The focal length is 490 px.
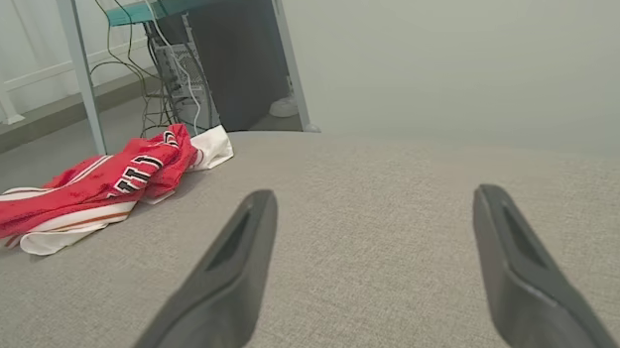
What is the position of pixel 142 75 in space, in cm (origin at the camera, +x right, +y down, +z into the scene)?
(-91.3, -54.2, 280.6)

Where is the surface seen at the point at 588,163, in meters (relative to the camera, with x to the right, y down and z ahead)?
(0.243, -0.009, 0.403)

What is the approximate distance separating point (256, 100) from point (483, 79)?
4.149 feet

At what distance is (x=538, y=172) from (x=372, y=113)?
1.730 feet

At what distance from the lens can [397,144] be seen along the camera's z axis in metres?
0.54

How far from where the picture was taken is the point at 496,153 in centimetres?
46.0

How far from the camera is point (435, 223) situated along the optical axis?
1.172 ft

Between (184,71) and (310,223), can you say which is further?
(184,71)

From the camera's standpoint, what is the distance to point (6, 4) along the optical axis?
2.31m

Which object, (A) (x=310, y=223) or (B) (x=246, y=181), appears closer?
(A) (x=310, y=223)

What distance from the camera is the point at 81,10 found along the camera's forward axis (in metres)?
2.58

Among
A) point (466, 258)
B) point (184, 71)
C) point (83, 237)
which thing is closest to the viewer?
point (466, 258)

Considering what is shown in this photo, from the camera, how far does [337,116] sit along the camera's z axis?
3.195ft

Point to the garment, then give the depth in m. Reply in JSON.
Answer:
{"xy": [82, 190], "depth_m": 0.497}

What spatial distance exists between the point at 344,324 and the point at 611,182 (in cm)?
24.2

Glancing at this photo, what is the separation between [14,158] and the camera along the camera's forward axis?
87.45 inches

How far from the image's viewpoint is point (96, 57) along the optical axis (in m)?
2.71

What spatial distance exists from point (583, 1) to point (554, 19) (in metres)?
0.04
